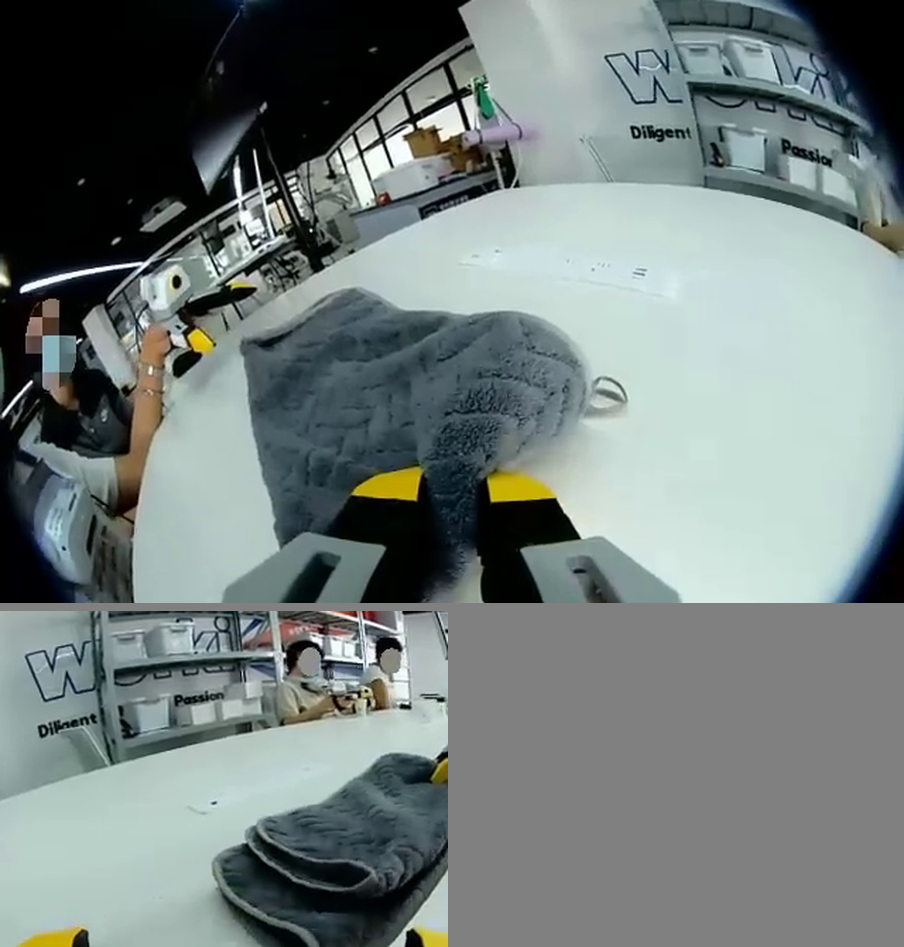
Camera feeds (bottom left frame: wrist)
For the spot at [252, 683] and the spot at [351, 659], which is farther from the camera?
the spot at [351, 659]
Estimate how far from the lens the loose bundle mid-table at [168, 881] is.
0.29 m
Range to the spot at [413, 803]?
0.31 m
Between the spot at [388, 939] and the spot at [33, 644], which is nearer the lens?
the spot at [388, 939]
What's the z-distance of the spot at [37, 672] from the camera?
2.01 m
